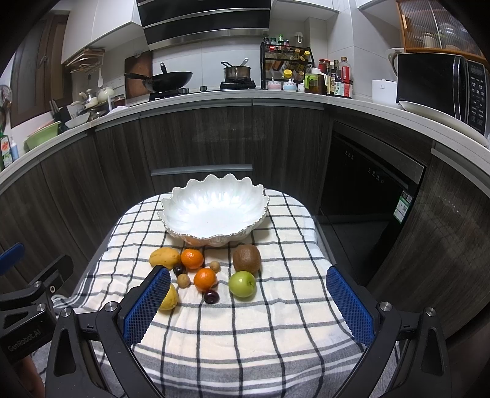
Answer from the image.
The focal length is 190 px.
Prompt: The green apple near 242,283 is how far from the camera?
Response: around 30.7 cm

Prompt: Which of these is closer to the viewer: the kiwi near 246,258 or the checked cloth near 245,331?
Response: the checked cloth

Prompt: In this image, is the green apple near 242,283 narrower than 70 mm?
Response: yes

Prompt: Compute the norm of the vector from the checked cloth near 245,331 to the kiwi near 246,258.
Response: around 13.6 cm

